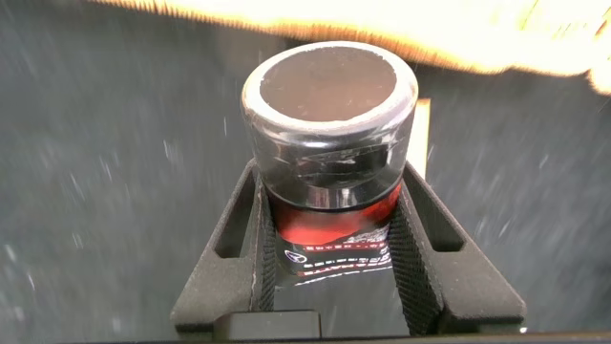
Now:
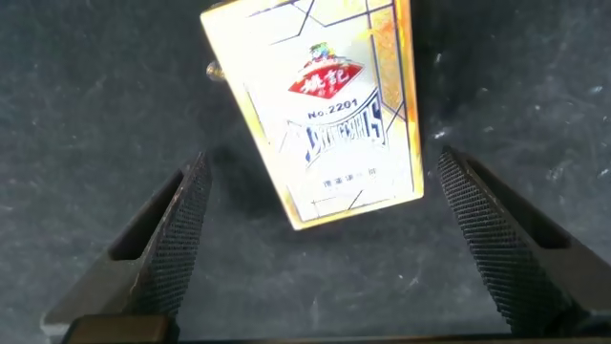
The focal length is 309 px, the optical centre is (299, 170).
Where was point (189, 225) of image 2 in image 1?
on the gripper
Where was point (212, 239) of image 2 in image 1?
hidden
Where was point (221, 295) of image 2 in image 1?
[279, 290]
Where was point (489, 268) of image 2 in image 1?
on the gripper
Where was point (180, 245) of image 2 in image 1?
on the gripper
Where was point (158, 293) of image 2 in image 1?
on the gripper
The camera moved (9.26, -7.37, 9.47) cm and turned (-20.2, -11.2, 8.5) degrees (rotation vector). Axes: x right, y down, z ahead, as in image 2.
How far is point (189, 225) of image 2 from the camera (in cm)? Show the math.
Match in image 1: it moves with the camera, so can't triangulate
Depth by eye ≈ 10.2 cm
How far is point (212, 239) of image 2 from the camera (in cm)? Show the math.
Match in image 1: hidden, so can't triangulate
Depth by eye ≈ 16.3 cm
